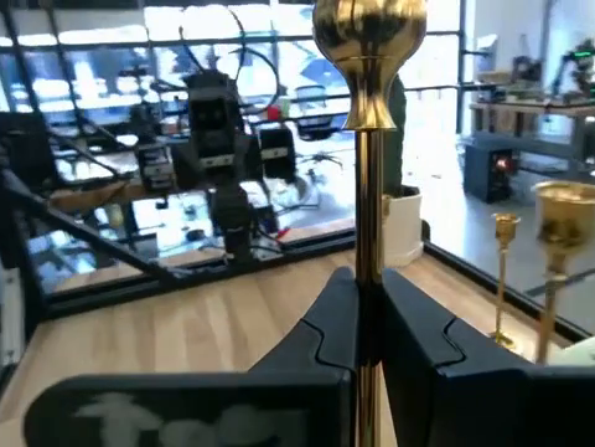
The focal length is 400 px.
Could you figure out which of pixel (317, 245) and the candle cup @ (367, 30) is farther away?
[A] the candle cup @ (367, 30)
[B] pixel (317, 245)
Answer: B
